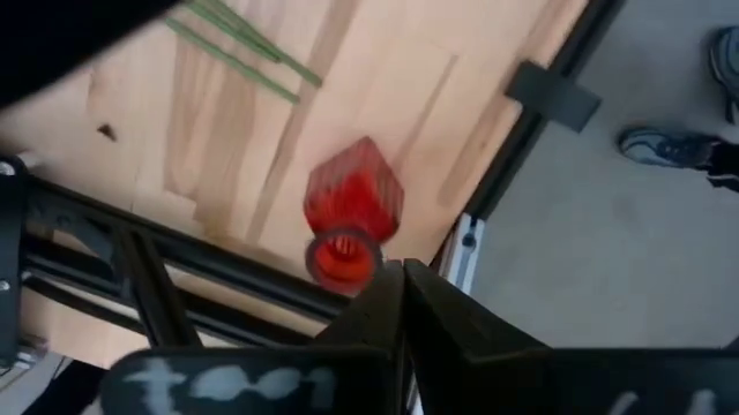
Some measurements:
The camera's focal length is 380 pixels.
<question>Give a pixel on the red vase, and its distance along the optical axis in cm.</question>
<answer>[351, 208], 20.0 cm</answer>
